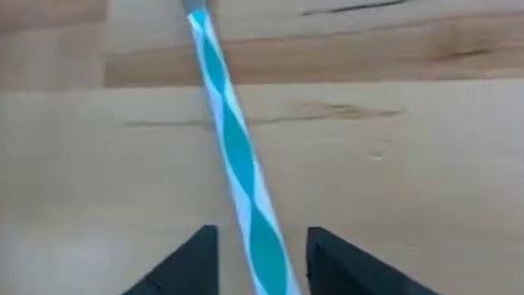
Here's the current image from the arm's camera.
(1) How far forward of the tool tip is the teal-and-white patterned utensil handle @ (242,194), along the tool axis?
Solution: The teal-and-white patterned utensil handle @ (242,194) is 2.5 cm ahead.
